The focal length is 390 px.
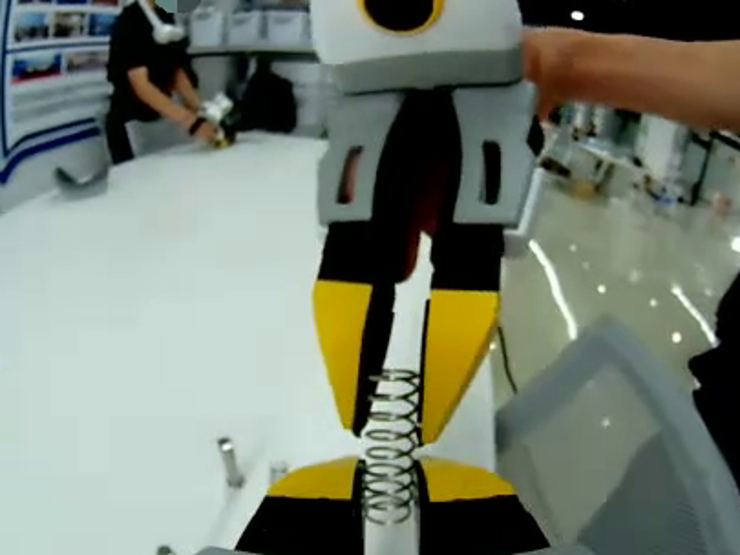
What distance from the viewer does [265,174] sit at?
110.0 cm

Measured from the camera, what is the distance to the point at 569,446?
0.298 metres

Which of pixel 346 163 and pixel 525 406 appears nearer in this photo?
pixel 346 163

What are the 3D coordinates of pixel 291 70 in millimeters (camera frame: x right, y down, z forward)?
(-527, -1374, 2275)

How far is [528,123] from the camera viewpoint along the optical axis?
12.2cm

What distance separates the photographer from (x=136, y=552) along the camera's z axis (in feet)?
0.653

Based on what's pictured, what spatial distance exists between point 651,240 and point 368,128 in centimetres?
509.9

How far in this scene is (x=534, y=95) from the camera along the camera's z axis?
124mm

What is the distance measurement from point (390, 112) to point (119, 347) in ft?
1.399

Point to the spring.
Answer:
[390,442]

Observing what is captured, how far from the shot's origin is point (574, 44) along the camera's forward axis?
0.186 m

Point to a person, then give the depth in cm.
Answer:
(163, 50), 114.5 cm

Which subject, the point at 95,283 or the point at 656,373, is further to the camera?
the point at 95,283

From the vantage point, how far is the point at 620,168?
479.6 cm

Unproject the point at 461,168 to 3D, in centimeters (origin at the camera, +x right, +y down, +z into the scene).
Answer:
(3.1, -3.7, 12.5)

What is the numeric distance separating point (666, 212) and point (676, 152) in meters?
0.986

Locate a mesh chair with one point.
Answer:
(611, 453)

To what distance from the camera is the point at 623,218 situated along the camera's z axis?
4344 millimetres

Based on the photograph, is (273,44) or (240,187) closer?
(240,187)

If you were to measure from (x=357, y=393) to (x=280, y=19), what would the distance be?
2.620m
